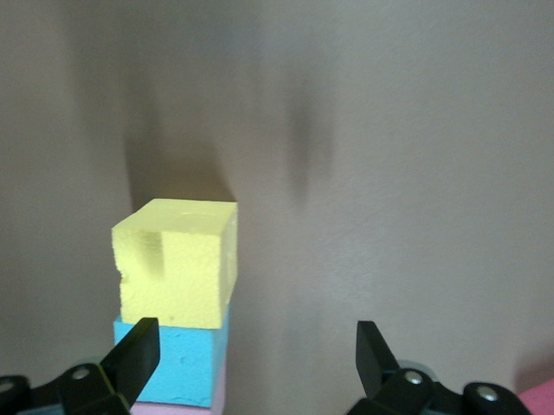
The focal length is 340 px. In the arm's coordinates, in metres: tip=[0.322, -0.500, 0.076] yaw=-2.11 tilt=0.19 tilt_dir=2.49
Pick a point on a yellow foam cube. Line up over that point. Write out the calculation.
Yellow foam cube: pixel (176, 245)
Spot straight below the gripper: (267, 264)
Offset right in the picture ≈ -0.043 m
Offset up in the picture ≈ 0.041 m
Picture right, in the arm's axes = (cos(yaw), sin(yaw)) = (cos(-2.11), sin(-2.11)) = (-0.513, -0.858)
Picture up, in the arm's axes = (-sin(yaw), cos(yaw)) = (0.858, -0.513)
Move = offset right * picture right + offset up * picture up = -0.043 * (-0.513, -0.858) + 0.041 * (0.858, -0.513) = (0.057, 0.016) m
New position = tip + move = (0.322, -0.500) + (0.057, 0.016) = (0.379, -0.484) m
Distance to move = sqrt(0.057^2 + 0.016^2) = 0.059 m
Lined up to begin with (within 0.02 m)? 0.059 >= 0.02, so no
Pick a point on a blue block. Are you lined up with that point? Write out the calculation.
Blue block: pixel (183, 379)
Spot straight below the gripper: (267, 264)
Offset right in the picture ≈ -0.048 m
Offset up in the picture ≈ -0.044 m
Picture right, in the arm's axes = (cos(yaw), sin(yaw)) = (cos(-2.11), sin(-2.11)) = (-0.513, -0.858)
Picture up, in the arm's axes = (-sin(yaw), cos(yaw)) = (0.858, -0.513)
Move = offset right * picture right + offset up * picture up = -0.048 * (-0.513, -0.858) + (-0.044) * (0.858, -0.513) = (-0.013, 0.064) m
New position = tip + move = (0.322, -0.500) + (-0.013, 0.064) = (0.309, -0.436) m
Distance to move = sqrt((-0.013)^2 + 0.064^2) = 0.065 m
Lined up (within 0.02 m)? 0.065 >= 0.02, so no
